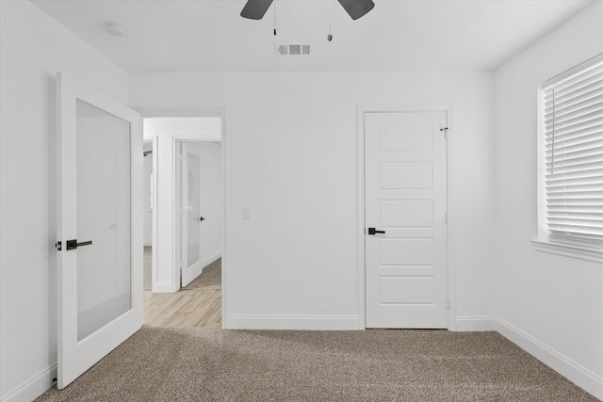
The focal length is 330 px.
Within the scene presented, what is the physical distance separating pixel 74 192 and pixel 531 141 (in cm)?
349

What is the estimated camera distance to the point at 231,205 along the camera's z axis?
3207mm

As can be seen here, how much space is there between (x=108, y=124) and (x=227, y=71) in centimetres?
117

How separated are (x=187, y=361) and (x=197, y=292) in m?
2.02

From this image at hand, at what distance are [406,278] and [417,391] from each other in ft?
3.86

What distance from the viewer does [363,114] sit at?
320 cm

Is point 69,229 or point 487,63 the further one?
point 487,63

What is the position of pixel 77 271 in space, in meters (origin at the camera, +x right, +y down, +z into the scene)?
(-1.62, 0.51, 2.38)

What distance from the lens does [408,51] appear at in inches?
109

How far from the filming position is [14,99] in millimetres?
1984

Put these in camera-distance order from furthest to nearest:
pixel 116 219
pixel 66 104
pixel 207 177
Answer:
pixel 207 177 → pixel 116 219 → pixel 66 104

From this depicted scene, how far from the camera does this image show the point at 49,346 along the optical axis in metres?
2.24

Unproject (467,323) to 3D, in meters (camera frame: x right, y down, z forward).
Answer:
(1.59, 1.17, 3.16)

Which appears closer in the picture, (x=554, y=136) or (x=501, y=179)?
(x=554, y=136)

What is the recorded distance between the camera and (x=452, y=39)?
257 centimetres

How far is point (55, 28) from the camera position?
231 cm

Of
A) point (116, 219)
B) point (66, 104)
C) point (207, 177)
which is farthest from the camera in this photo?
point (207, 177)

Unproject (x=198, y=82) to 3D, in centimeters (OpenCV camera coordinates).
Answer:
(-101, -116, 322)

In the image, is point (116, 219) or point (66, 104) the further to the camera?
point (116, 219)

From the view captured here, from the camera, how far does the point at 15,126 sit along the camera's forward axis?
199 cm

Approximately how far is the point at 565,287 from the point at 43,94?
3.83 meters

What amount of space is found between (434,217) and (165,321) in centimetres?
291

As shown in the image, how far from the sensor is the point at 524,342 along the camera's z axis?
2.75 metres
